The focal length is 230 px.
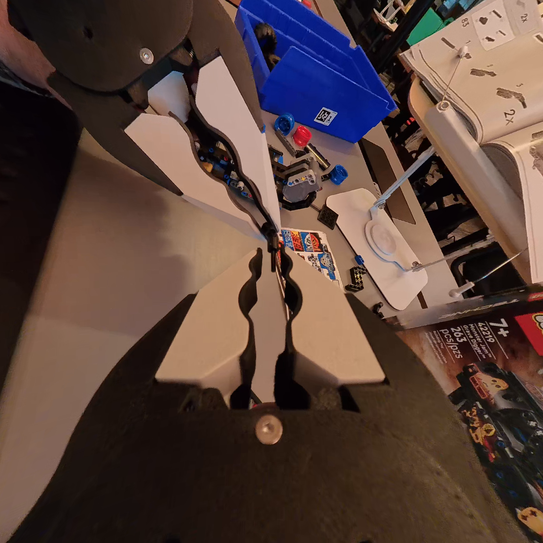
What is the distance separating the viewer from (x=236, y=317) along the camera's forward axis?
0.270 ft

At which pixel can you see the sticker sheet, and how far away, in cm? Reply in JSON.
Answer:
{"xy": [311, 249], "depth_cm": 32.6}

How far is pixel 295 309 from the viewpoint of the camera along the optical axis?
99 mm

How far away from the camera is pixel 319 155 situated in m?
0.423

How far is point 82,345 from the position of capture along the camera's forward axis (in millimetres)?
166

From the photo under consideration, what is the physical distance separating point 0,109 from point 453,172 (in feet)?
1.502

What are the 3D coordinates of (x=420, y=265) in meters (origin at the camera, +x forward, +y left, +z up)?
(0.395, -0.258, 0.011)

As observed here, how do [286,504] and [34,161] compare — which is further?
[34,161]

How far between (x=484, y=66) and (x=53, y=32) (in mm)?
418

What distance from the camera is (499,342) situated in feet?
0.590

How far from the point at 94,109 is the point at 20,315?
0.140 meters

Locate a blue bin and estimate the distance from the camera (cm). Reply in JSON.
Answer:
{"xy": [320, 97], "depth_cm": 41.2}

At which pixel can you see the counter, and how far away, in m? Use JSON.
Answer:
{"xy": [117, 264], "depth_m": 0.199}

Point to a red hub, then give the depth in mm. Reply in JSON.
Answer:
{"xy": [303, 135], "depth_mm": 410}

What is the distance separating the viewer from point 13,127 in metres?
0.184

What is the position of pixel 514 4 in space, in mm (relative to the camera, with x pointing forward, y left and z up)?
(275, -293, 322)

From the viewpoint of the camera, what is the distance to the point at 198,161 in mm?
135

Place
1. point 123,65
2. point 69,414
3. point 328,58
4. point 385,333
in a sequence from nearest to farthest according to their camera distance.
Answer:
point 385,333 < point 123,65 < point 69,414 < point 328,58

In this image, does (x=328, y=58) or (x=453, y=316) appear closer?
(x=453, y=316)

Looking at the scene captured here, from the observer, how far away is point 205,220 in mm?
261

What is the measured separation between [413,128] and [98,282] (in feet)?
9.044
